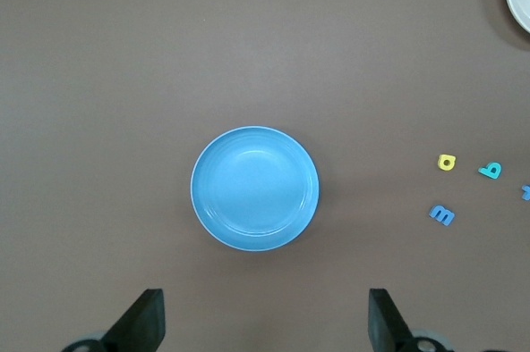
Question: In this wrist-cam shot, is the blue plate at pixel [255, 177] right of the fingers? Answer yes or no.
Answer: No

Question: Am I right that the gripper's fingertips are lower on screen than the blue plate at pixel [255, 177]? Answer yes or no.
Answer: Yes

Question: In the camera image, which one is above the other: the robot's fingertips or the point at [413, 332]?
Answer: The robot's fingertips

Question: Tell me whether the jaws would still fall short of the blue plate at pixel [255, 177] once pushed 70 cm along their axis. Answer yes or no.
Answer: No

